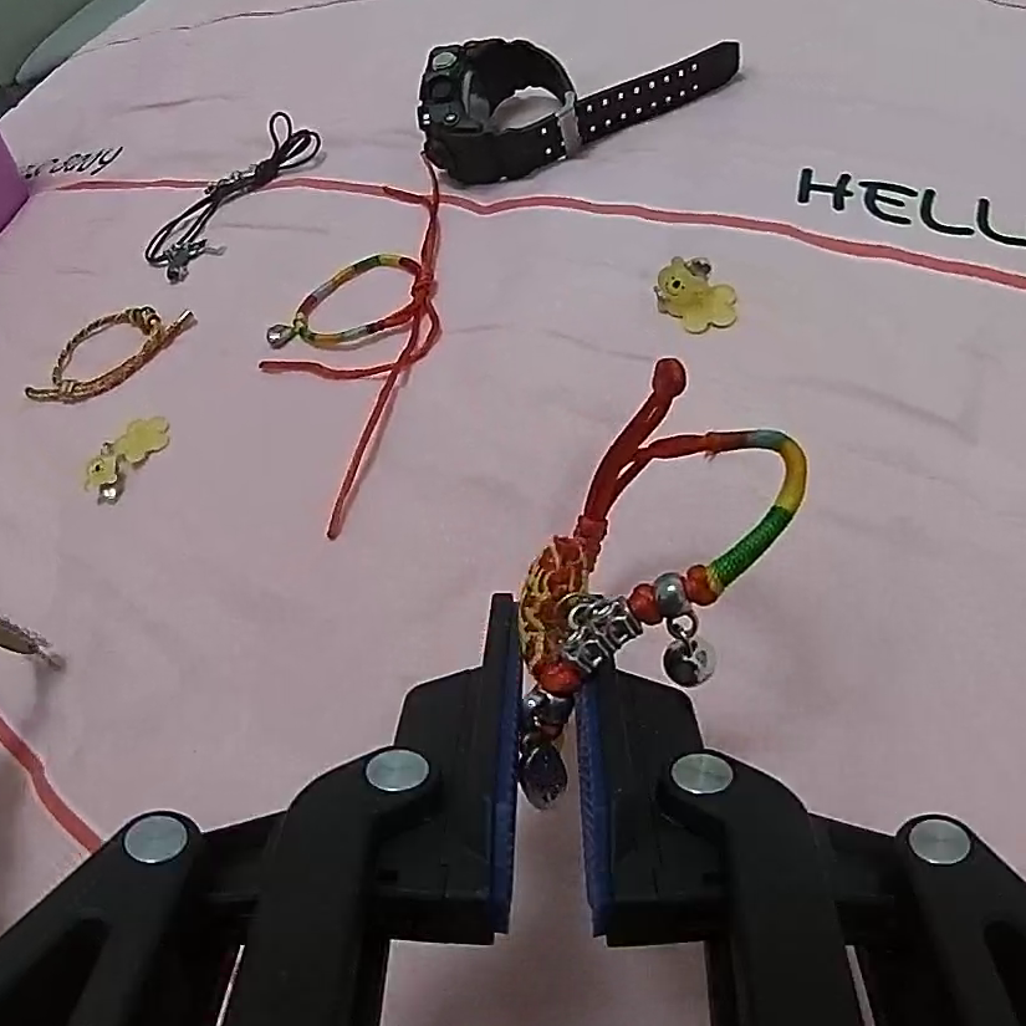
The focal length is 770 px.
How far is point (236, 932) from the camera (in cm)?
6.0
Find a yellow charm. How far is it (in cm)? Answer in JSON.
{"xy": [687, 292], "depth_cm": 21.8}
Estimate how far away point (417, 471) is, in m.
0.199
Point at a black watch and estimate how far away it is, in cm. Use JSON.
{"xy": [465, 78], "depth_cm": 27.9}
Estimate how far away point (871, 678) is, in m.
0.141
